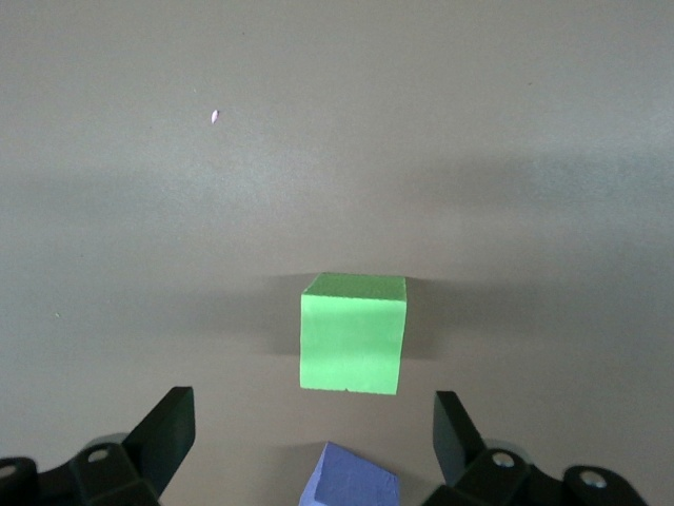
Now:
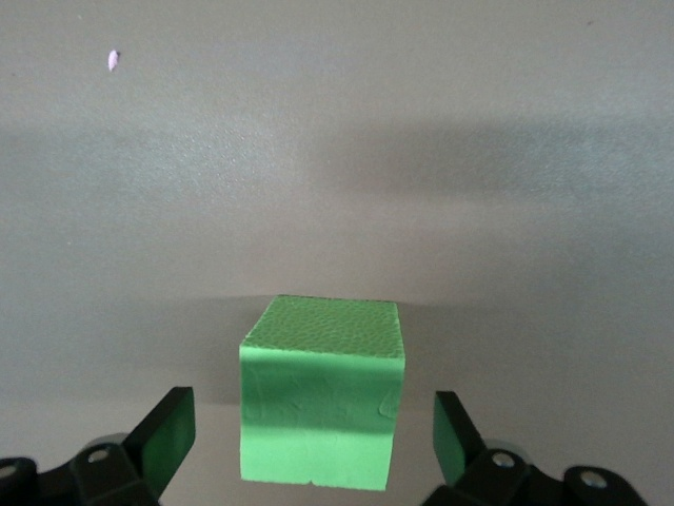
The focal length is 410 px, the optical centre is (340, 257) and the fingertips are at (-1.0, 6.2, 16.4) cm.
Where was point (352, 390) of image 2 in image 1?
[373, 323]
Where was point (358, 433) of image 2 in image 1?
[377, 354]
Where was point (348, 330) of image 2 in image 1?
[370, 289]
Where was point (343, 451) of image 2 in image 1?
[368, 367]
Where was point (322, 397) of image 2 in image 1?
[354, 329]
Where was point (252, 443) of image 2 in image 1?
[307, 361]
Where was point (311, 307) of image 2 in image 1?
[345, 278]
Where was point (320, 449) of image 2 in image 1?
[352, 365]
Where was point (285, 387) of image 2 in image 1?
[330, 322]
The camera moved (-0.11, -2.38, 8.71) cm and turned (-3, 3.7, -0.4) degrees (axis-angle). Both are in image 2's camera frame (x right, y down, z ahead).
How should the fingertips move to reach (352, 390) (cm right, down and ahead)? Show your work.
In image 1: (373, 323)
Lens distortion: small
Corrected for the turn = (373, 323) rotated by (3, -3.7, 0.4) degrees = (346, 301)
Shift in y = 301 - 390 = -89 px
Pixels from centre = 301 - 257 = 44 px
Depth = (focal length × move down - pixels from centre × move ahead) / shift = (410 × (-2.38) - 44 × 8.71) / (-89) = (-975.8 - 383.24) / (-89) = -1359.04 / (-89) = 15.3 cm
Right of the camera = (x - centre x) × depth / focal length = (352 - 340) × 15.3 / 410 = 0.4 cm
Down from the camera = (y - centre y) × depth / focal length = (390 - 257) × 15.3 / 410 = 5.0 cm
From the fingertips = (right, down, depth) - fingertips = (0.4, 5.0, 15.3) - (-1.0, 6.2, 16.4) = (1.4, -1.2, -1.1) cm
Between the fingers? maybe
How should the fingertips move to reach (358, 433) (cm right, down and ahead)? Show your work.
In image 1: (377, 354)
Lens distortion: small
Corrected for the turn = (377, 354) rotated by (3, -3.7, 0.4) degrees = (350, 331)
Shift in y = 331 - 433 = -102 px
Pixels from centre = 331 - 257 = 74 px
Depth = (focal length × move down - pixels from centre × move ahead) / shift = (410 × (-2.38) - 74 × 8.71) / (-102) = (-975.8 - 644.54) / (-102) = -1620.34 / (-102) = 15.9 cm
Right of the camera = (x - centre x) × depth / focal length = (358 - 340) × 15.9 / 410 = 0.7 cm
Down from the camera = (y - centre y) × depth / focal length = (433 - 257) × 15.9 / 410 = 6.8 cm
From the fingertips = (right, down, depth) - fingertips = (0.7, 6.8, 15.9) - (-1.0, 6.2, 16.4) = (1.7, 0.6, -0.5) cm
Between the fingers? yes
